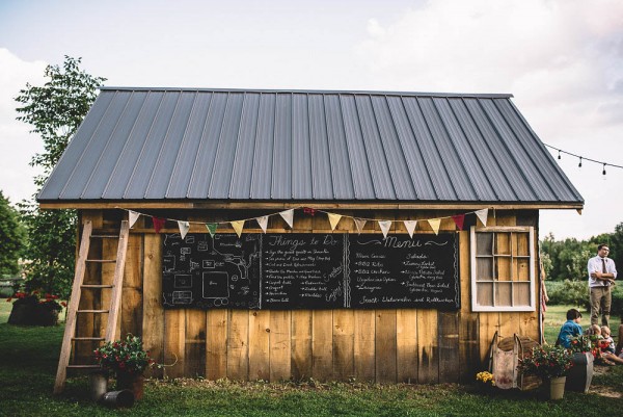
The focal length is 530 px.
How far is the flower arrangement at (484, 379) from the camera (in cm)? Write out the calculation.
Endpoints: (475, 378), (494, 378)
Physical size ≈ 28.7 cm
Size in the image = 494 - 475 = 19 px
Distance = focal length × physical size / size in the image = 530 × 28.7 / 19 = 800.6 cm
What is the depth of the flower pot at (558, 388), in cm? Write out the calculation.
Endpoints: (557, 376), (557, 400)
Physical size ≈ 33.6 cm
Size in the image = 400 - 376 = 24 px
Distance = focal length × physical size / size in the image = 530 × 33.6 / 24 = 742.0 cm
